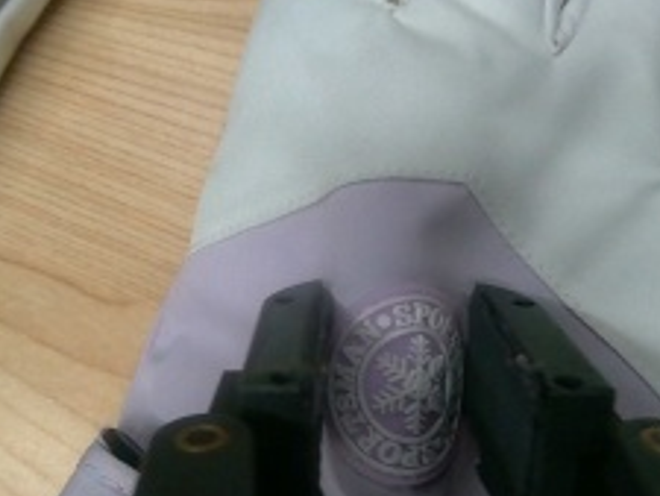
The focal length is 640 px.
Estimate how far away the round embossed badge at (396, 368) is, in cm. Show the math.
Actual size ≈ 2.7 cm
Endpoints: (396, 297), (396, 482)
Size in pixels = 482 − 297 = 185 px
Distance = focal length × actual size ÷ size in pixels = 640 × 2.7 ÷ 185 = 9.3 cm
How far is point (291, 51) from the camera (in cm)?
10.8
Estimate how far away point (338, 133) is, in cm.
10.2
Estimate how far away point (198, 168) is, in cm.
15.9
